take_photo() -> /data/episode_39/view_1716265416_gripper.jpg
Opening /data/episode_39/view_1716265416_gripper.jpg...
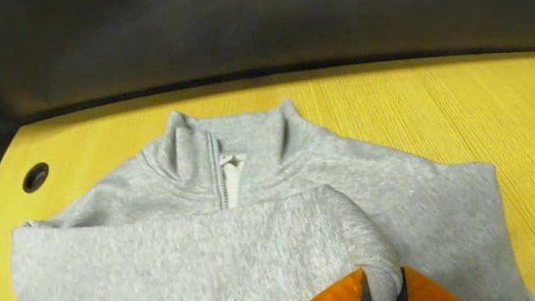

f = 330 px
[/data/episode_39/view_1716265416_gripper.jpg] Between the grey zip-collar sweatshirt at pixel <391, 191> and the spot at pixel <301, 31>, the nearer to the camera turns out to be the grey zip-collar sweatshirt at pixel <391, 191>.
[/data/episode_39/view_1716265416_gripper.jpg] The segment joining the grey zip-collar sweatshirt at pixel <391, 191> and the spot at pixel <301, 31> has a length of 0.245 m.
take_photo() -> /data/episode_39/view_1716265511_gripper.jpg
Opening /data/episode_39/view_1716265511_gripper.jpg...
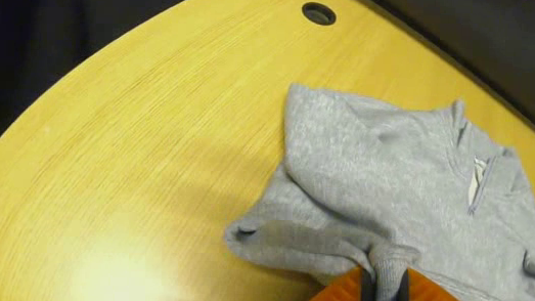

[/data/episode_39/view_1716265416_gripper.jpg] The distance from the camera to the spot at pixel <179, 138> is 0.340 m.
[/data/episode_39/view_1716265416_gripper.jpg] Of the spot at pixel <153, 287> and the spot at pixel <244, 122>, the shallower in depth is the spot at pixel <153, 287>.
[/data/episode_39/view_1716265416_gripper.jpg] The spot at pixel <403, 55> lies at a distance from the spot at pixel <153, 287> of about 0.411 m.
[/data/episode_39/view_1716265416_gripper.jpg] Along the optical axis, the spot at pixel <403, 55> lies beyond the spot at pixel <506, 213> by 0.174 m.
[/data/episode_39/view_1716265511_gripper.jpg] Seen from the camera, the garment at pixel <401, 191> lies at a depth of 0.290 m.
